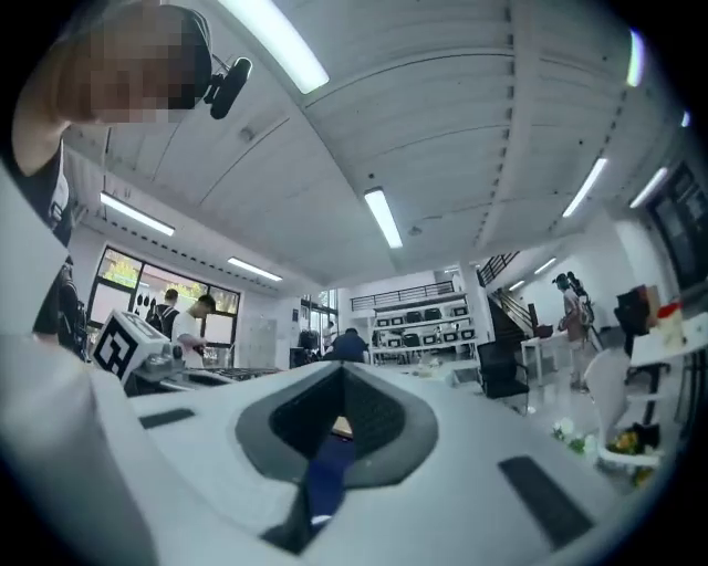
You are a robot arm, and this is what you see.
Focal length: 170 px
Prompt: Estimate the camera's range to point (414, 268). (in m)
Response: 3.565 metres.

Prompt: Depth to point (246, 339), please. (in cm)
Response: It's about 378.0 centimetres away.

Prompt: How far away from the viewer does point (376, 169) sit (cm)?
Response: Its depth is about 159.6 centimetres.

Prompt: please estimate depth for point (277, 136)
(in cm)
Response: Depth: 117.4 centimetres.

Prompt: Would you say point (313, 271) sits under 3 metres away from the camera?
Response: no

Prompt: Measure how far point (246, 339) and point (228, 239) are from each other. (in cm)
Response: I'd say 274.1 centimetres.

